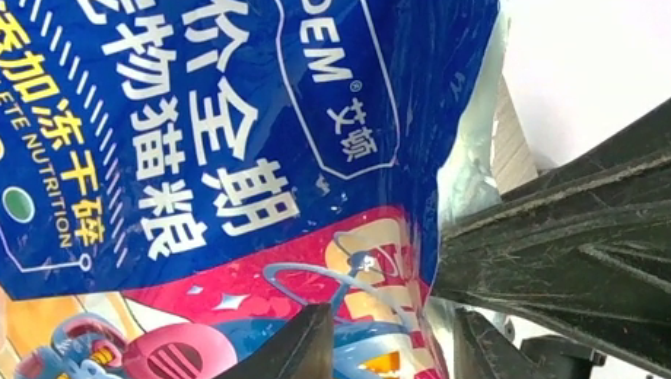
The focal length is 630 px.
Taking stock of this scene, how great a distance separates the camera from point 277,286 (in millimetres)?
174

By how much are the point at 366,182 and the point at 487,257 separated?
0.123 ft

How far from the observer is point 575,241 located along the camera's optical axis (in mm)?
128

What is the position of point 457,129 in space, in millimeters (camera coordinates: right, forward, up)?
(24, 121, 12)

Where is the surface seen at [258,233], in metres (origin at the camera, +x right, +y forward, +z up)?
(-0.019, 0.167, -0.012)

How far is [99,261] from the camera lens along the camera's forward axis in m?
0.189

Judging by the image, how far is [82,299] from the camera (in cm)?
19.7

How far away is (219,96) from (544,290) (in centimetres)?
9.0

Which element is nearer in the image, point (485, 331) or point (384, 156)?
point (485, 331)

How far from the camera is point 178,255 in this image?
0.578 feet

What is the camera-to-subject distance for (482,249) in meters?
0.131

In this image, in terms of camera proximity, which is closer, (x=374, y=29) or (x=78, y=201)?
(x=374, y=29)

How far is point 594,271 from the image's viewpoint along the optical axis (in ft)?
0.440

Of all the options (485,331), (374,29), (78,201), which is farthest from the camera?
(78,201)

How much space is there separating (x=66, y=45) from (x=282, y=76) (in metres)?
0.062

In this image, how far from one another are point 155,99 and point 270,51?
3.7cm

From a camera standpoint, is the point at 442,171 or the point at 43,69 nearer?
the point at 442,171

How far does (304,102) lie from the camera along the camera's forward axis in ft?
0.490

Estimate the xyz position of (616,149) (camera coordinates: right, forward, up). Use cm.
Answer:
(5.9, 12.9, 0.9)

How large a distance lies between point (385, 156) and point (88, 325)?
0.369 ft

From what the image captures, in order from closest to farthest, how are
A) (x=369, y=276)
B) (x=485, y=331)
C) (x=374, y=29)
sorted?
(x=485, y=331) < (x=374, y=29) < (x=369, y=276)

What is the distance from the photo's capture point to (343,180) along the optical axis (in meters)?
0.156

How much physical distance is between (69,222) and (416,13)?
0.121m
